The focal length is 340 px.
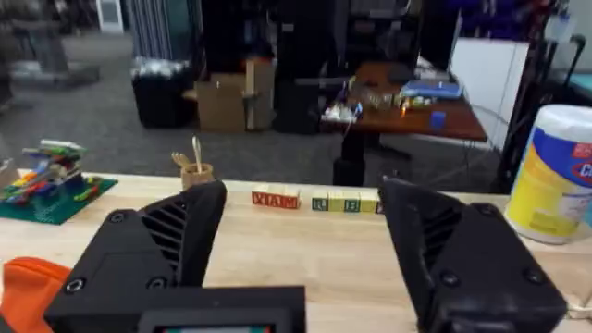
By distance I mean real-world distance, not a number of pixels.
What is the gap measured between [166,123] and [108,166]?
0.835m

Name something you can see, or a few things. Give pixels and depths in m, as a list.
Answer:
- yellow wipes canister (560, 176): 0.514 m
- red-brown desk (401, 121): 1.452 m

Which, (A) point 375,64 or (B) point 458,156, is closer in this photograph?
(A) point 375,64

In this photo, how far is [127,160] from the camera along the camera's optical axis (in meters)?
2.777

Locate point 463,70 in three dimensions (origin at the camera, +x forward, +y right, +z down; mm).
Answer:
(2813, 1363, -756)

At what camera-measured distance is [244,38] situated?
12.481 feet

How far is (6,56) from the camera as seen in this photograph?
4.296 m

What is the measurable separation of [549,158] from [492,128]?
275.0 cm

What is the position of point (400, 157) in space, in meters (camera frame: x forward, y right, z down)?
(2.922, 0.872, -0.033)

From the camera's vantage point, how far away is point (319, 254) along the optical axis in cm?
53.5

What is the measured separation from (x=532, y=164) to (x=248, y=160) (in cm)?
240.2

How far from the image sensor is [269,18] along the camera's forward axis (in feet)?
11.969

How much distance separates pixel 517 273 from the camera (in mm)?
108

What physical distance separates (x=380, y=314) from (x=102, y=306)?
40.7 centimetres

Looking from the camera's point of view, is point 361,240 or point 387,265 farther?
point 361,240

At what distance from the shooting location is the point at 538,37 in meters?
2.373

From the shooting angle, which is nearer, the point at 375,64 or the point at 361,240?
the point at 361,240

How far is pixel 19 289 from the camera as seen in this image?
371mm
